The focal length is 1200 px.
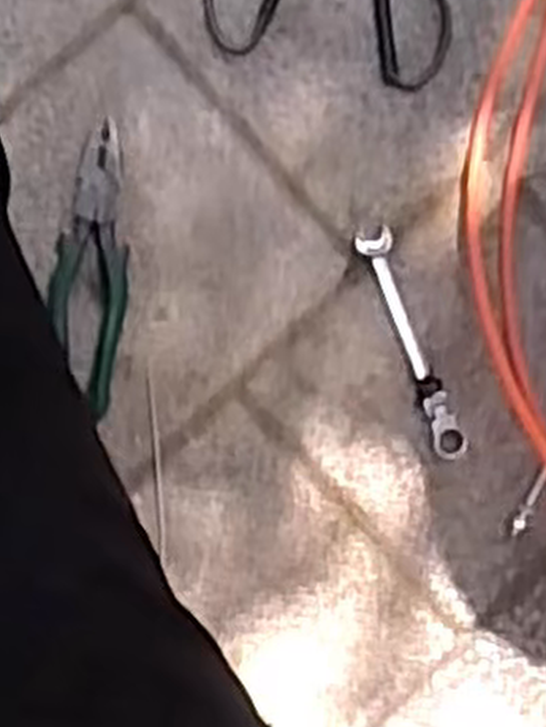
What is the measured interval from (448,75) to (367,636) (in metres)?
0.412

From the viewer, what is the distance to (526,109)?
90.4cm

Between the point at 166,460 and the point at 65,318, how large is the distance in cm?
12.3

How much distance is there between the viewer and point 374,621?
0.870m

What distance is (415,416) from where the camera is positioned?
88.1 cm

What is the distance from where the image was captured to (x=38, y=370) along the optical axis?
41.4 cm

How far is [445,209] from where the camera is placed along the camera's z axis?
89.4cm

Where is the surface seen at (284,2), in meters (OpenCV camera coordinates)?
(0.007, -0.256, 0.881)

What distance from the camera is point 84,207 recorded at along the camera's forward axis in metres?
0.844

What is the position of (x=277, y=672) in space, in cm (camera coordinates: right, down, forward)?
(0.4, 22.4, 85.6)

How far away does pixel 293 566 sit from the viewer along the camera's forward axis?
2.836 ft

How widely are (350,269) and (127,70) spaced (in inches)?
8.34

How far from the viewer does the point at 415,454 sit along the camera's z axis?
88.0 cm

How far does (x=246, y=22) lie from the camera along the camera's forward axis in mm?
875

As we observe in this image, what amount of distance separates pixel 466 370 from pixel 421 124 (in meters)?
0.182

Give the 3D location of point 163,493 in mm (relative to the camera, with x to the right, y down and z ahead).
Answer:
(-78, 93, 847)

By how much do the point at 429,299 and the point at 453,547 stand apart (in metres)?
0.183

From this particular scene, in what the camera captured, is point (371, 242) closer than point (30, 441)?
No

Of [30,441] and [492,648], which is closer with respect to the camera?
[30,441]

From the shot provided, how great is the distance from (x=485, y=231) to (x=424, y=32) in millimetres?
150
